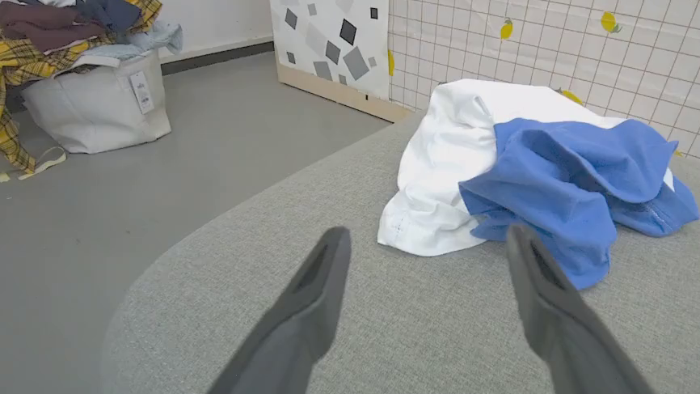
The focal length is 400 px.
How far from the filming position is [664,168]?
28.2cm

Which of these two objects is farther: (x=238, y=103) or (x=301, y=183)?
(x=238, y=103)

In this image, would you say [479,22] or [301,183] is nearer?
[301,183]

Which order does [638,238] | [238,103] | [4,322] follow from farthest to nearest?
[238,103]
[4,322]
[638,238]

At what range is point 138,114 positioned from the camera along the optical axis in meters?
1.228

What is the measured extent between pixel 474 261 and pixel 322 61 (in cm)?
131.9

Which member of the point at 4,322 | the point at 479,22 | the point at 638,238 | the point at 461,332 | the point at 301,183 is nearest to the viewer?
the point at 461,332

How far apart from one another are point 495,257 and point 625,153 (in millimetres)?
130

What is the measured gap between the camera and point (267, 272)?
0.981ft

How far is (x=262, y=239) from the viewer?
33.2cm

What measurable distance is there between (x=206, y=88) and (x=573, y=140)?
64.66 inches

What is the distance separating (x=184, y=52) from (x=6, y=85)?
32.03 inches

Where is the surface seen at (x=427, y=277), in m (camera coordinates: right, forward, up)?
(0.054, 0.274, -0.057)

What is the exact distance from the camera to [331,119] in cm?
142.0

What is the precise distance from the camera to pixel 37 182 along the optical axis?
1.157 metres

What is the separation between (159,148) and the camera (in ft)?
4.203

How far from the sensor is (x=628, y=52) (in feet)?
2.621

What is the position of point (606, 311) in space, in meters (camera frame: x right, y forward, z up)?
(0.165, 0.231, -0.074)

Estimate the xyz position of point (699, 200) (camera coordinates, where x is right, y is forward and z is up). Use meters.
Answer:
(0.328, 0.324, -0.002)

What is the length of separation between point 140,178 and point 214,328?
1.005 m

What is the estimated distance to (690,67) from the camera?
72.7 cm

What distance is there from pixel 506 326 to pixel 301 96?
1.480 meters

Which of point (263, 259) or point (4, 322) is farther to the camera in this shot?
point (4, 322)
